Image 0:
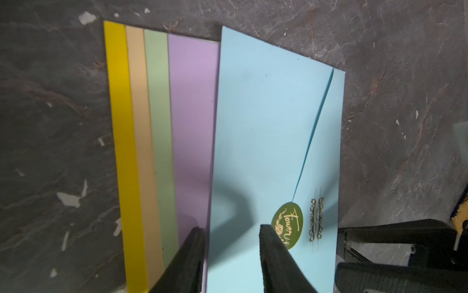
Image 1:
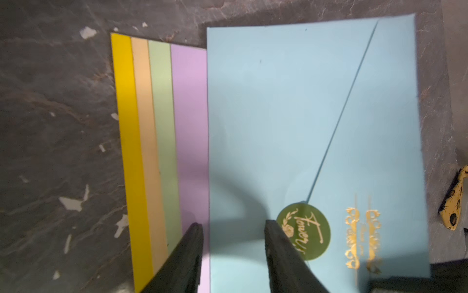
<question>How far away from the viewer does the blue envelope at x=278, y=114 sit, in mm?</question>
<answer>approx. 103 mm</answer>
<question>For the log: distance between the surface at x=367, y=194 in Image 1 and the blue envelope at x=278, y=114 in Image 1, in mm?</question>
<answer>approx. 76 mm</answer>
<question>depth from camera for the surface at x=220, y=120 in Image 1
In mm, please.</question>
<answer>approx. 99 mm</answer>
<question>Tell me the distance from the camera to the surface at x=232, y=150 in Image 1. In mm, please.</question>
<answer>approx. 101 mm</answer>
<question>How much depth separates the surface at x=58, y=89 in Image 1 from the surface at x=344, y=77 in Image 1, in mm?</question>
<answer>approx. 29 mm</answer>
